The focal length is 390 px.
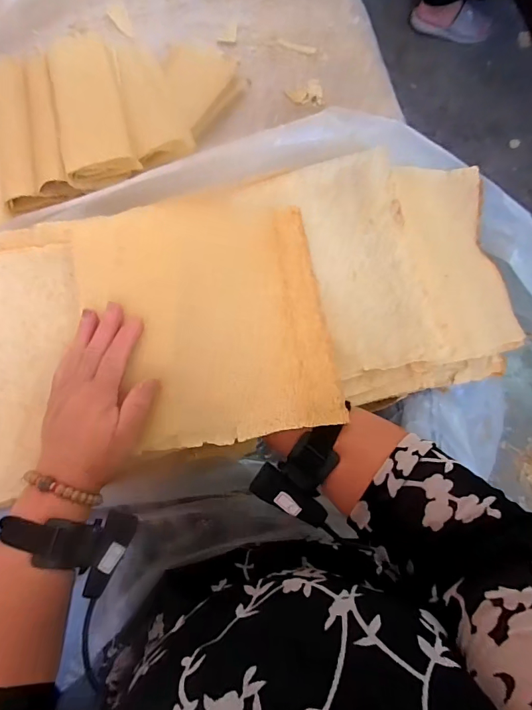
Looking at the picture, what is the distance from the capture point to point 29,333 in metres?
0.42

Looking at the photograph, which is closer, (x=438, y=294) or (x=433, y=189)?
(x=438, y=294)

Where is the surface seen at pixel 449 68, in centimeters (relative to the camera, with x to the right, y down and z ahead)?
(59.9, -93.5, 127.7)

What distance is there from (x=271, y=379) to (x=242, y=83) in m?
0.57

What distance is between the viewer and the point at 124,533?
36.6 centimetres

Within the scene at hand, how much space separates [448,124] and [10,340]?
1.40m

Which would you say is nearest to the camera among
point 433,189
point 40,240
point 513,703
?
point 513,703

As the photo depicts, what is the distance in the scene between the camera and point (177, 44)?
0.68 meters

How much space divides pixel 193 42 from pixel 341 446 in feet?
2.45

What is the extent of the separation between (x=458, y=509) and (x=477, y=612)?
0.06 metres

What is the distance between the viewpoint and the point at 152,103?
615 millimetres

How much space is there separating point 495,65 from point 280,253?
4.549ft

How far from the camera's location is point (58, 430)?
1.152 ft

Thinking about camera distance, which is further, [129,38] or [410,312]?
[129,38]

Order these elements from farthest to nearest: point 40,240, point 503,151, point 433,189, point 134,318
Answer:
point 503,151 > point 433,189 > point 40,240 > point 134,318

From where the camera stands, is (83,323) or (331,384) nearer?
(331,384)

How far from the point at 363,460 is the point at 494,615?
12.2 cm

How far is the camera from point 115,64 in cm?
61.9

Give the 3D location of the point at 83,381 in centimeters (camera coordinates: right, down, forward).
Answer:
(-16.8, 2.4, 35.9)

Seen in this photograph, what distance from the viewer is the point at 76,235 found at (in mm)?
426

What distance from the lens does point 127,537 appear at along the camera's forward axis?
1.208 feet

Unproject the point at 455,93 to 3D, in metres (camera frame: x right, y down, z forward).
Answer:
(0.614, -0.846, 1.267)

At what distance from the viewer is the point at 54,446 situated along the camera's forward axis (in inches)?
13.74
